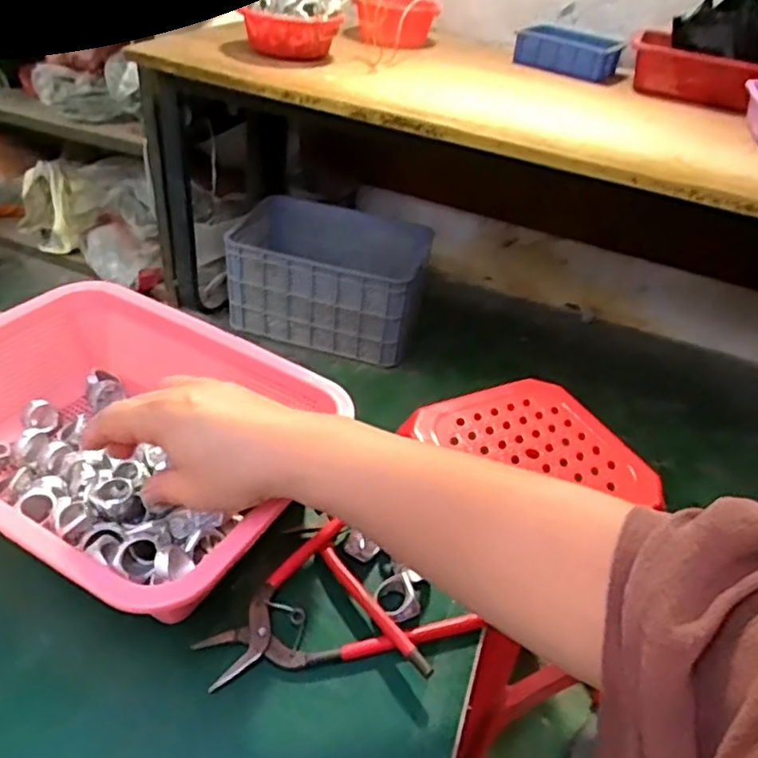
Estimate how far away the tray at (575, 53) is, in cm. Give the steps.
Opposite edges: (516, 39), (618, 63)
True size ≈ 24.7 cm
Size in pixels = √((618 − 516)² + (63 − 39)²) = 105 px
Focal length ≈ 630 px
Distance from the camera = focal length × true size / size in pixels = 630 × 24.7 / 105 = 148.2 cm
